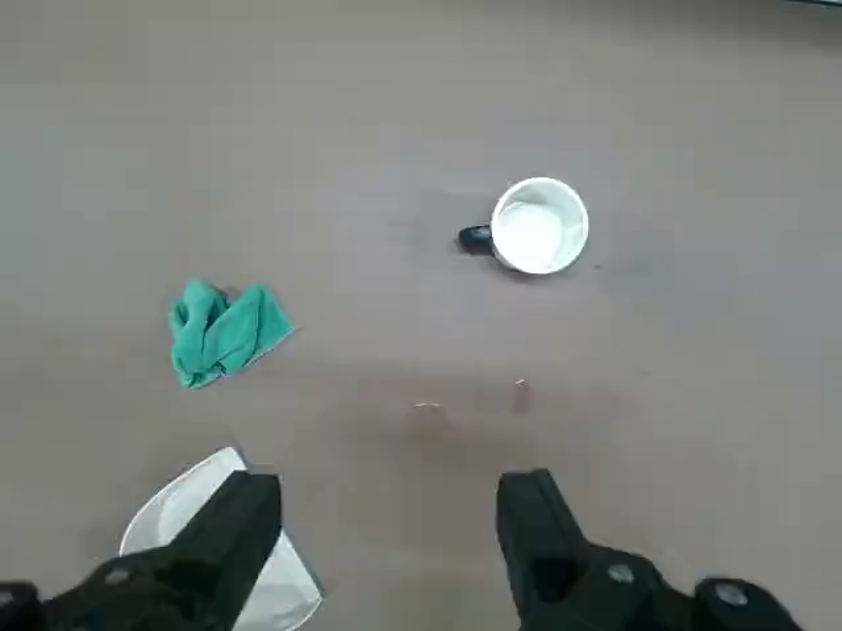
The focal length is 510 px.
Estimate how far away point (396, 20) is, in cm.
56.7
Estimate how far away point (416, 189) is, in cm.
58.3
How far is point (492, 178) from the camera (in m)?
0.580
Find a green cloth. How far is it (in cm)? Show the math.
Position in the image: (220, 335)
Edge pixels: (173, 354), (268, 291)
Size in the image = √((268 - 173)² + (354 - 291)²) = 114 px
Real size ≈ 12.5 cm
Depth = focal length × real size / size in the image = 510 × 12.5 / 114 = 55.9 cm
